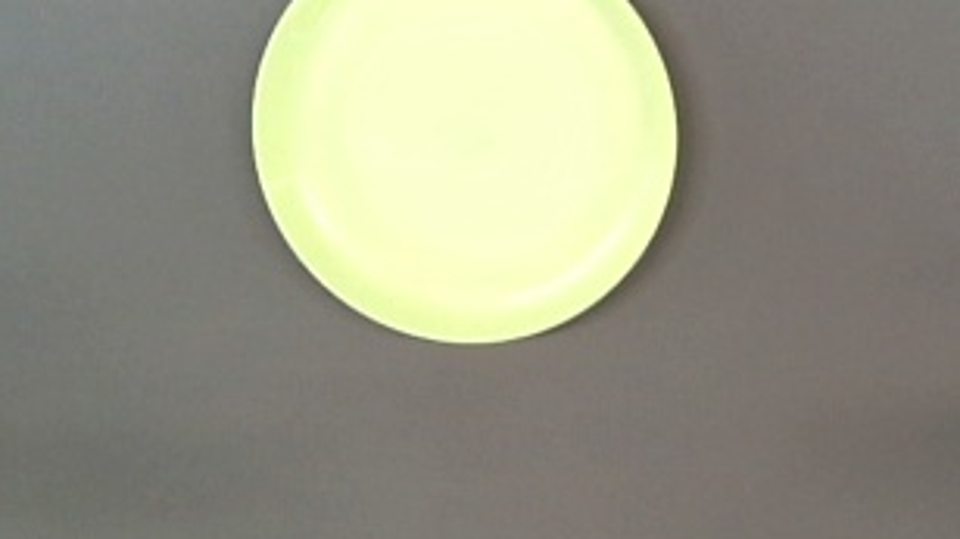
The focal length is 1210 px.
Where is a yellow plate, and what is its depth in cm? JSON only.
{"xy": [462, 116], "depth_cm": 53.4}
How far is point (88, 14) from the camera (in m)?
0.531
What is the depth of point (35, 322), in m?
0.563
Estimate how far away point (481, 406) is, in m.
0.568
